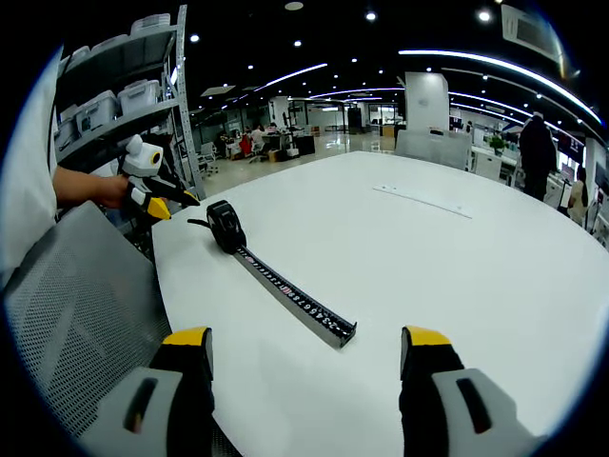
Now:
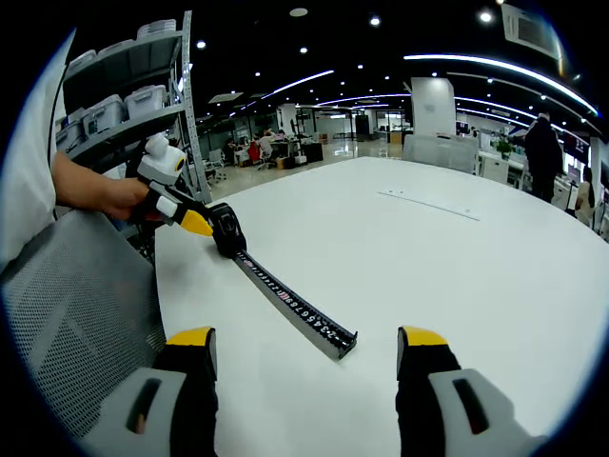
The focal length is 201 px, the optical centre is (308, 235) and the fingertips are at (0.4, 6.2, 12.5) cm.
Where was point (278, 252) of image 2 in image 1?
[277, 248]
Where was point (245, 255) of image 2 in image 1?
[245, 251]
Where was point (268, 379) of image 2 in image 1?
[269, 372]
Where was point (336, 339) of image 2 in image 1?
[337, 329]
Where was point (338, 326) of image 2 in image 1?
[339, 317]
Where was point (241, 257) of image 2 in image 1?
[241, 253]
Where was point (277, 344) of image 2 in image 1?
[281, 336]
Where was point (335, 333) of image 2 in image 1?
[336, 324]
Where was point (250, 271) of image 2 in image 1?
[252, 267]
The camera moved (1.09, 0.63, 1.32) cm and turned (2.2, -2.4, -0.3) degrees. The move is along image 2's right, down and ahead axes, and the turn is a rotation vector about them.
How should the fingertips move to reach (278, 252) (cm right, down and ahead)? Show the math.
Same point in image 1: (277, 248)
Lens distortion: small
Corrected for the turn = (277, 248) rotated by (-2.2, 2.4, 0.3) degrees = (285, 256)
Shift in x = 285 − 278 = 7 px, too small to triangulate
Estimated depth ≈ 32.9 cm
Right of the camera = (x − centre x) × depth / focal length = (278 − 308) × 32.9 / 201 = -4.9 cm
Down from the camera = (y − centre y) × depth / focal length = (252 − 235) × 32.9 / 201 = 2.8 cm
From the fingertips = (right, down, depth) − fingertips = (-4.9, 2.8, 32.9) − (0.4, 6.2, 12.5) = (-5.3, -3.4, 20.4) cm
Is that point where the fingertips would close? no
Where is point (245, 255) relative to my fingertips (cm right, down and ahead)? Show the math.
Same point in image 1: (245, 251)
Lens distortion: small
Corrected for the turn = (245, 251) rotated by (-2.2, 2.4, 0.3) degrees = (254, 258)
Shift in x = 254 − 245 = 9 px, too small to triangulate
Estimated depth ≈ 31.9 cm
Right of the camera ≈ -10.4 cm
Down from the camera ≈ 3.3 cm
From the fingertips = (right, down, depth) − fingertips = (-10.4, 3.3, 31.9) − (0.4, 6.2, 12.5) = (-10.8, -2.9, 19.4) cm
Is that point where the fingertips would close? no
